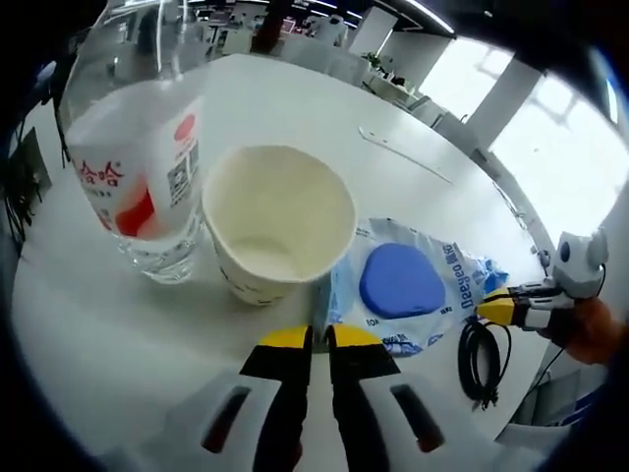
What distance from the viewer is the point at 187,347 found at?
0.092 m

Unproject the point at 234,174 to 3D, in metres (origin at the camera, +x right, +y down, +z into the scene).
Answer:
(-0.040, -0.028, 0.087)

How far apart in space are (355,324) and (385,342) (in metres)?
0.030

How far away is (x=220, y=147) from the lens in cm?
20.0

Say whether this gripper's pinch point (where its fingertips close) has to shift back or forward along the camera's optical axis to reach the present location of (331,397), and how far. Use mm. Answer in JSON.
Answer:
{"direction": "back", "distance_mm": 19}

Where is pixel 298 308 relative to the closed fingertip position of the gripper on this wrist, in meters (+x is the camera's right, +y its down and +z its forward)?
(-0.013, 0.000, 0.013)

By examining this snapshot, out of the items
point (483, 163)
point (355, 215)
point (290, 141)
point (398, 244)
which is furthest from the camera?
point (483, 163)

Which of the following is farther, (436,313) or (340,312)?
(436,313)

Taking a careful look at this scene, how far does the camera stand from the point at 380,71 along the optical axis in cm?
241.5

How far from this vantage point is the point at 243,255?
137mm

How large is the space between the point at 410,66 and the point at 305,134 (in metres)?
5.304

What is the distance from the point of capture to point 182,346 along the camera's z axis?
0.091 meters

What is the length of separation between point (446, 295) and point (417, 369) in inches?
3.67

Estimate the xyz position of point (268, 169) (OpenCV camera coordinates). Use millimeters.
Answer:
(-27, -33, 100)

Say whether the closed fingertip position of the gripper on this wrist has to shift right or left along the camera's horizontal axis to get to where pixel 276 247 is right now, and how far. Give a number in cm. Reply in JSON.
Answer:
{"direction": "left", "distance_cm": 2.9}

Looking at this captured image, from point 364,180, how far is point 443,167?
0.401 m

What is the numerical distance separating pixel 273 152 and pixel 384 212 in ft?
0.573

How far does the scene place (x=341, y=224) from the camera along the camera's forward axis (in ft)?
0.306

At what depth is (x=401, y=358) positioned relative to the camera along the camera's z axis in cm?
14.1

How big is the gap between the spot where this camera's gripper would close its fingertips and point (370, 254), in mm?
80

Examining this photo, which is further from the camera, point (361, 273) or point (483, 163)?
point (483, 163)

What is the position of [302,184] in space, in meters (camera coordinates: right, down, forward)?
(-0.010, -0.026, 0.104)

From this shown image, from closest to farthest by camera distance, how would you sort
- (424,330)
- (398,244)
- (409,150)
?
(424,330) → (398,244) → (409,150)

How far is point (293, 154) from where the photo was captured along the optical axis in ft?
0.338

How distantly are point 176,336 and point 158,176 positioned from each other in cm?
9.9

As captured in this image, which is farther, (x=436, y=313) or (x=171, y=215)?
(x=436, y=313)

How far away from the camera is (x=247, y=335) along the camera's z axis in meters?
0.113
